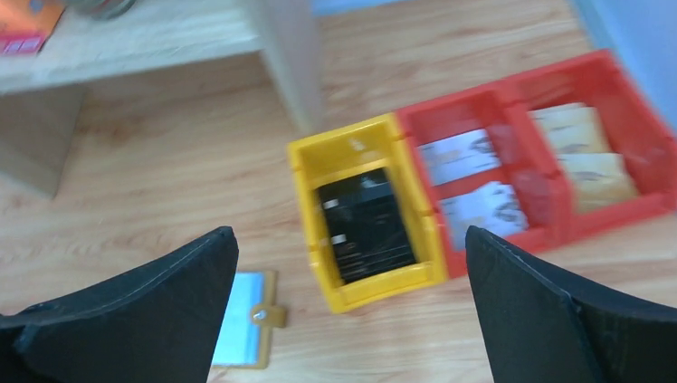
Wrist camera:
how much further back is the surface at column 420, row 358 compared to the surface at column 659, row 349
Report lengths in inches. Answer: around 12.9 inches
How far does the surface at column 377, row 156 lie from the point of view of this shot? Report lengths in inches. Answer: around 18.2 inches
Quick sanity check: the surface at column 213, row 378 more than 11 inches out from the camera? Reply YES or NO. Answer: YES
What's the camera depth reading for the surface at column 463, row 287? Report lengths in inches. Answer: around 15.8 inches
What distance separates the surface at column 420, row 358 from the surface at column 213, row 378? Report lengths in inches. Answer: around 8.5 inches
Estimate how far the surface at column 309, row 318 lies from the surface at column 463, row 287 in the physical scene. Report lengths in inches. Answer: around 6.6 inches
